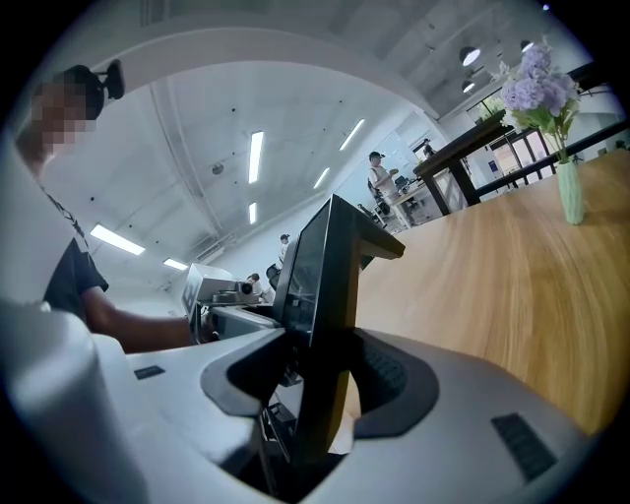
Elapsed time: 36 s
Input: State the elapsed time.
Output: 36 s
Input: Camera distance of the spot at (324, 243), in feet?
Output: 0.3ft.
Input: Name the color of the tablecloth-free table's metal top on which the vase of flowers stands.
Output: The tabletop is wooden, not metal; it's light brown.
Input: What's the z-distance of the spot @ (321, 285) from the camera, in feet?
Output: 0.3ft.
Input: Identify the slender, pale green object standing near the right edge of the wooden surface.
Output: It is a vase holding flowers.
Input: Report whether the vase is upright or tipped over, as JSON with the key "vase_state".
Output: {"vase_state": "upright"}
